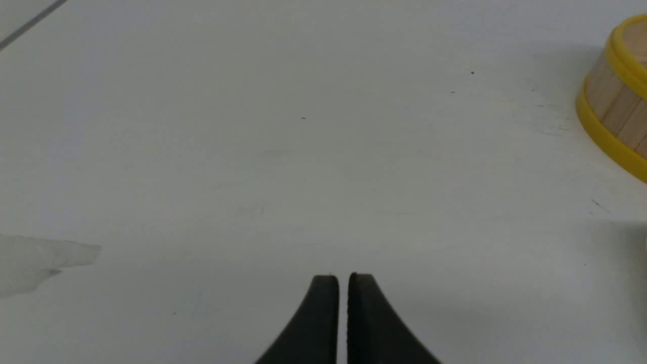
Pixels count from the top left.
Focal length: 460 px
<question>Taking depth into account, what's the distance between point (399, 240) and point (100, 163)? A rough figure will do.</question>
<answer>~20 cm</answer>
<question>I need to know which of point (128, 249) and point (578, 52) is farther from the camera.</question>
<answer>point (578, 52)</answer>
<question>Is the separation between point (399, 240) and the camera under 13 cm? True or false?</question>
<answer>false</answer>
